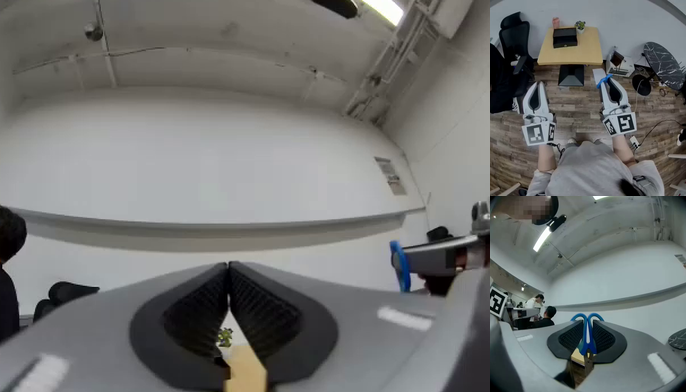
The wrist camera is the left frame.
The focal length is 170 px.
The camera is separated from the point at x=173, y=143 by 1183 mm.
The z-distance from the camera to the point at x=291, y=77 is 1650 mm.
The Euclidean distance from the point at x=77, y=97 to the point at x=291, y=77 measures 2425 mm.
The point at x=298, y=107 sits 1910 mm from the camera.
The estimated depth of the point at x=208, y=59 from the camera is 1360 mm.
Between the point at x=298, y=107 and the point at x=173, y=143, the distance is 1557 mm.
Measured from the camera, the point at x=77, y=97 is 1146 mm away.
